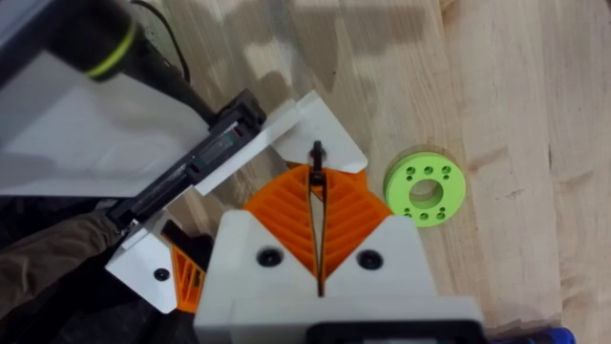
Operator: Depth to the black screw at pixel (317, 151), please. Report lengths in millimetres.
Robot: About 197 mm.
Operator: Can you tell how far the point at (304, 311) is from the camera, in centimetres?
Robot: About 10.0 cm.
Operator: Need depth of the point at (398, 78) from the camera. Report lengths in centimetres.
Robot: About 36.0 cm.
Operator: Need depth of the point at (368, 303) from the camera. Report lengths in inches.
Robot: About 4.0 in.
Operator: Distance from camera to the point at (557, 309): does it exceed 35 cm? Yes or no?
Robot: Yes.
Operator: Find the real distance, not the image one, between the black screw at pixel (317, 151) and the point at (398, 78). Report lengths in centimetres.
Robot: About 20.2 cm.
